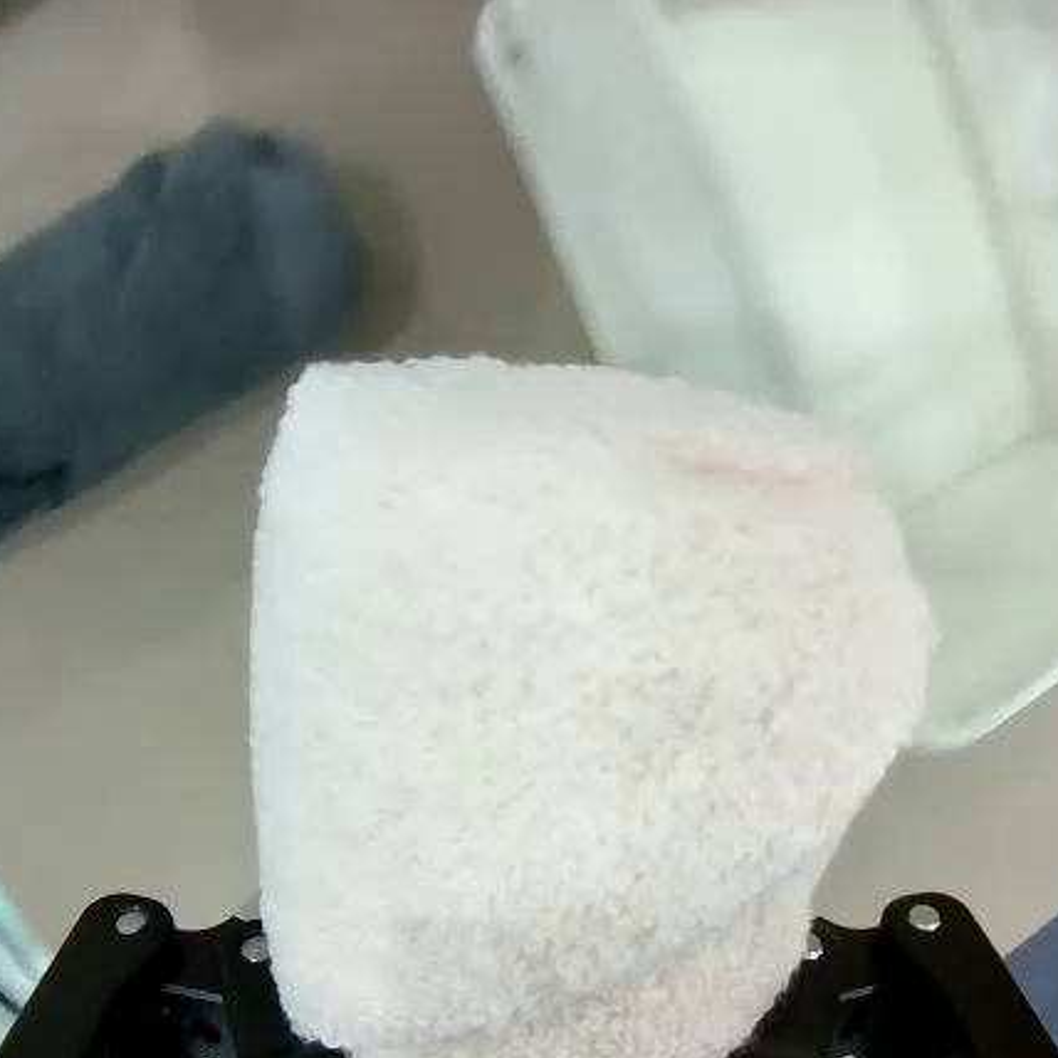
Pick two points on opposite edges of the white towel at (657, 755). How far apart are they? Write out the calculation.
True span ≈ 6.5 cm
Edge pixels: (254, 741), (886, 764)
Span in pixels = √((886 - 254)² + (764 - 741)²) = 632 px
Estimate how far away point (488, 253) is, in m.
0.304
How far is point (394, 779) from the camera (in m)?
0.081
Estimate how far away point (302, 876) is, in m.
0.085
